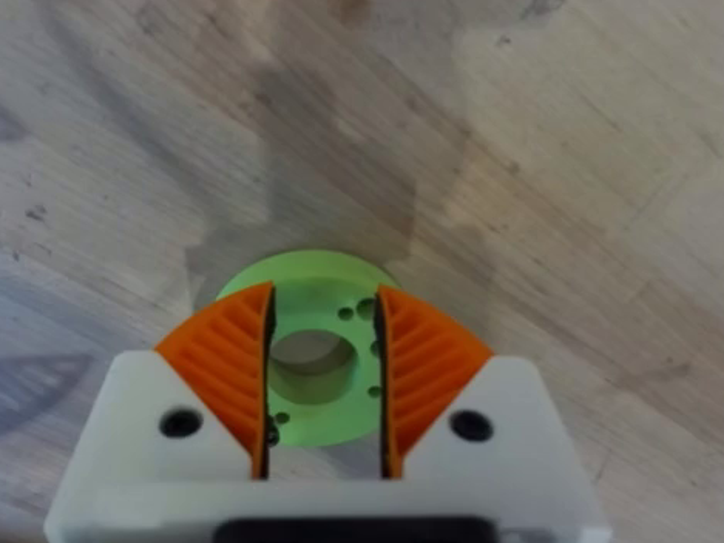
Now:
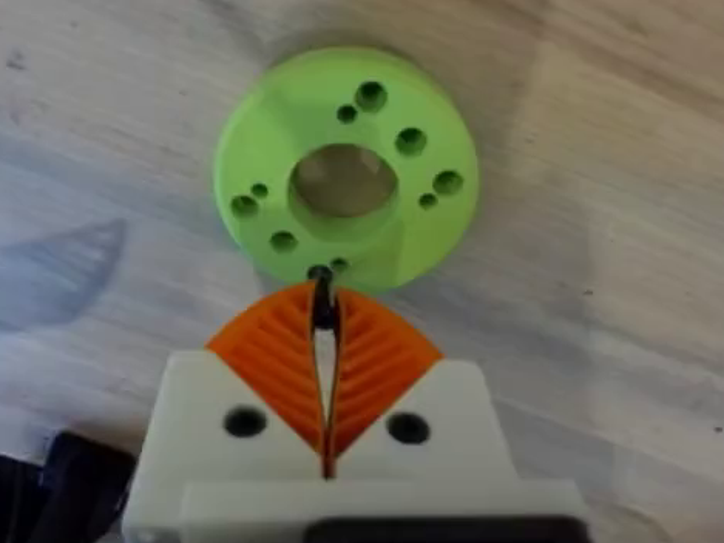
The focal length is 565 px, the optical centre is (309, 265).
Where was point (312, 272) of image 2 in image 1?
hidden
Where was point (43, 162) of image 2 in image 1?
[29, 296]
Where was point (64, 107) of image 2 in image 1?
[68, 256]
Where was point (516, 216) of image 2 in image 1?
hidden
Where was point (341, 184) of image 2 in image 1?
[302, 358]
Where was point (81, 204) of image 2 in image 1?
[53, 336]
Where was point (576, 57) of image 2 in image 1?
[498, 301]
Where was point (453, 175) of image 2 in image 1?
hidden
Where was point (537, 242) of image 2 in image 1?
hidden
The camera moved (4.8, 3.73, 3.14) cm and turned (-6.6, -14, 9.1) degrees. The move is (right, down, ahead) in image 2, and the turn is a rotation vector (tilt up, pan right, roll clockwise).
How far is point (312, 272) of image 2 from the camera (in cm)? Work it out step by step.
Match in image 1: hidden, so can't triangulate
Depth by eye ≈ 21.2 cm
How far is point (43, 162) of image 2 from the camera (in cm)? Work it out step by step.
Match in image 1: (29, 296)
Lens distortion: small
With the camera's turn undone = (29, 296) rotated by (6.6, 14, -9.1) degrees = (188, 261)
Parallax in x = 188 − 43 = 145 px
Pixels from centre = 188 − 309 = -121 px
Depth = (focal length × move right − pixels from centre × move ahead) / parallax = (565 × 4.8 − (-121) × 3.14) / 145 = (2712 − (-379.94)) / 145 = 3091.94 / 145 = 21.3 cm
